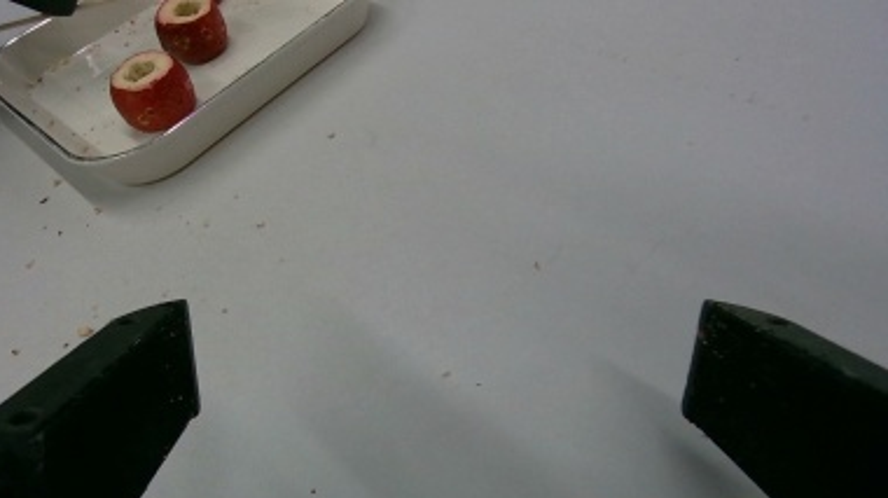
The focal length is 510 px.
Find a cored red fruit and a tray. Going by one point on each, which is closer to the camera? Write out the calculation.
Cored red fruit: pixel (153, 97), depth ≈ 18.9 cm
Tray: pixel (47, 73), depth ≈ 25.4 cm
Compare the depths: 18.9 < 25.4
Answer: cored red fruit
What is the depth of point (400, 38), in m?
0.211
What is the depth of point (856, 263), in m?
0.116
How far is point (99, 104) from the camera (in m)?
0.225
